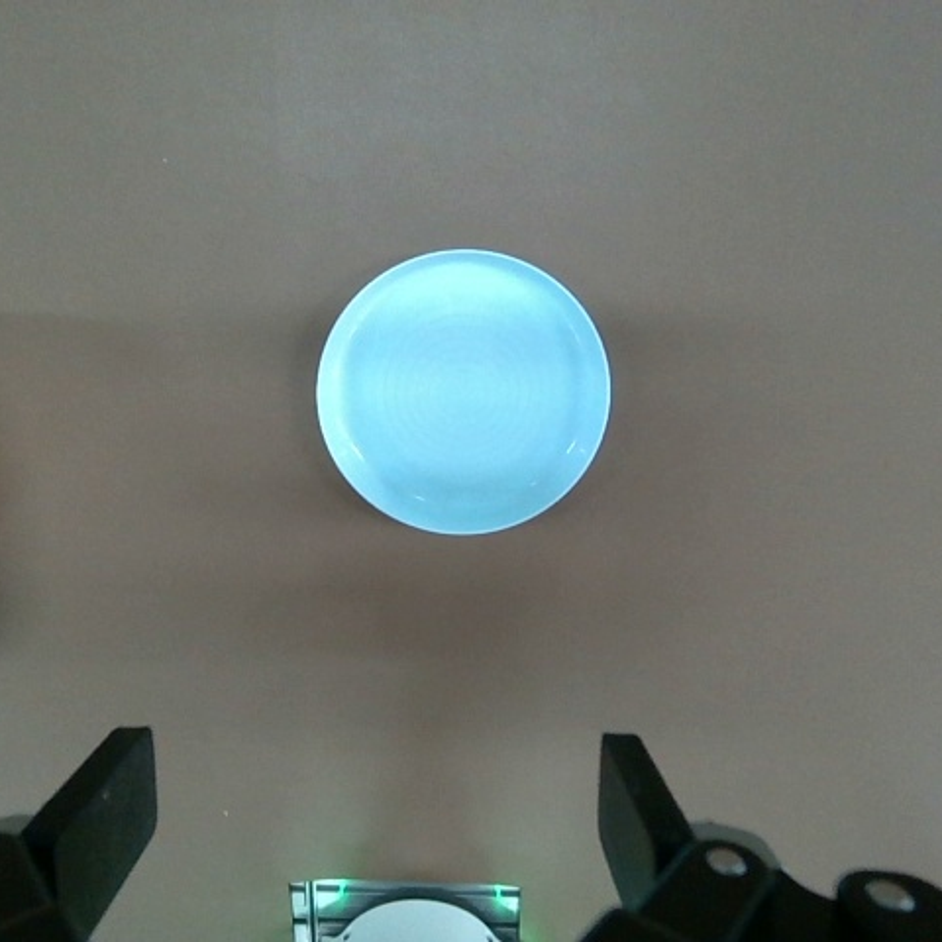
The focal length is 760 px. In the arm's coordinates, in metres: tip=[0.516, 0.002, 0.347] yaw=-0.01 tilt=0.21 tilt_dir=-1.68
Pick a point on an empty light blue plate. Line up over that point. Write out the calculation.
Empty light blue plate: pixel (464, 389)
Where the gripper would land: (423, 395)
Error right in the picture ≈ 0.026 m
Error up in the picture ≈ 0.003 m
Picture right, in the arm's axes = (cos(yaw), sin(yaw)) = (cos(-0.01), sin(-0.01)) = (1.000, -0.010)
Picture up, in the arm's axes = (-sin(yaw), cos(yaw)) = (0.010, 1.000)
Move = error right × picture right + error up × picture up = 0.026 × (1.000, -0.010) + 0.003 × (0.010, 1.000) = (0.026, 0.003) m
New position = tip + move = (0.516, 0.002) + (0.026, 0.003) = (0.542, 0.005) m
Length of the move = √(0.026² + 0.003²) = 0.026 m
Lined up before the move (within 0.02 m)? 0.026 ≥ 0.02, so no
